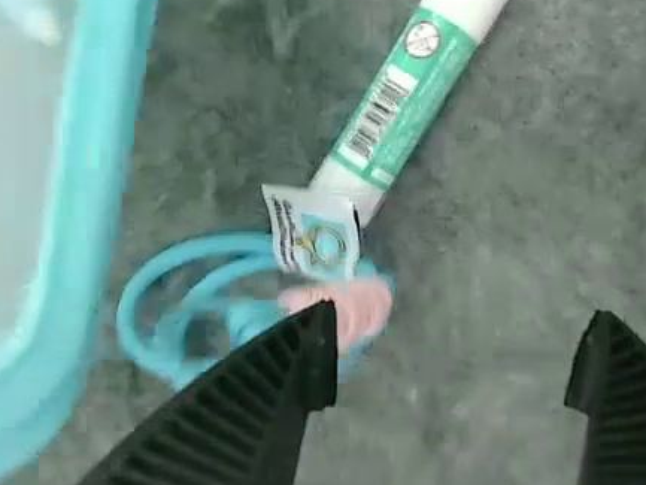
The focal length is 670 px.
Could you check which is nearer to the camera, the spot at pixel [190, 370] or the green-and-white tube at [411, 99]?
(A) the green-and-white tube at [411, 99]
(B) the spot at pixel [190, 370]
A
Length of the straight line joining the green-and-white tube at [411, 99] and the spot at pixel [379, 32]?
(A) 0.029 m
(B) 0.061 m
A
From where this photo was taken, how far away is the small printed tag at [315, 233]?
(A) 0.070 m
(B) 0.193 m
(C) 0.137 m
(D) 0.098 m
B
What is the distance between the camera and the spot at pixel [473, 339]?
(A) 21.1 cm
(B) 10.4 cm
A
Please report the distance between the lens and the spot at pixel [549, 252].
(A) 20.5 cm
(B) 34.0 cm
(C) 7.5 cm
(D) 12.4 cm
A
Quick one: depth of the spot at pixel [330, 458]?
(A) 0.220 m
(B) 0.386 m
A
